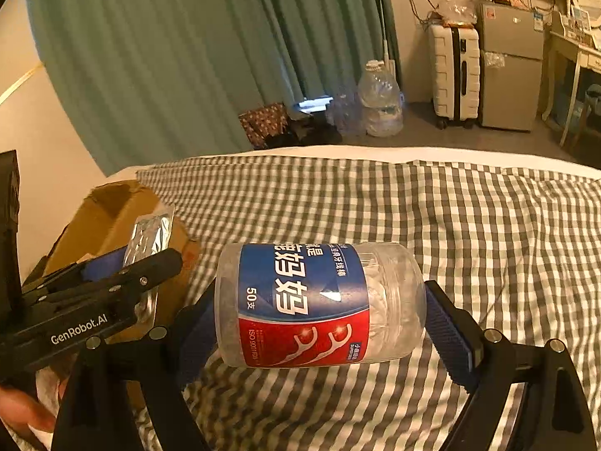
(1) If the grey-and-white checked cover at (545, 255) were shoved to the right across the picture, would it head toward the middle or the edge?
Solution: the edge
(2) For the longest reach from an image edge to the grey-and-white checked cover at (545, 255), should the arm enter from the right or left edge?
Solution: left
